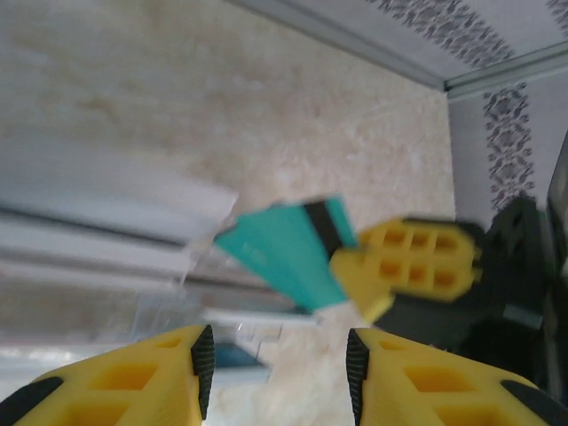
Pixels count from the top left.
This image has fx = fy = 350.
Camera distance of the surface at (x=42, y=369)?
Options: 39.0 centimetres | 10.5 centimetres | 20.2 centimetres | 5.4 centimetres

20.2 centimetres

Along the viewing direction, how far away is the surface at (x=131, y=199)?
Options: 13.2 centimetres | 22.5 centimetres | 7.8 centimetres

13.2 centimetres

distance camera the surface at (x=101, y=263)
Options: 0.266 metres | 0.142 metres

0.142 metres

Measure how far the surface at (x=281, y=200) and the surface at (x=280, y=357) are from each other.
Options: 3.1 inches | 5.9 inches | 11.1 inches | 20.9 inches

5.9 inches

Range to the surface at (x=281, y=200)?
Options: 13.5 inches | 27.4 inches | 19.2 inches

13.5 inches

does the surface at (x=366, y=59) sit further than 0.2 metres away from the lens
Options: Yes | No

Yes

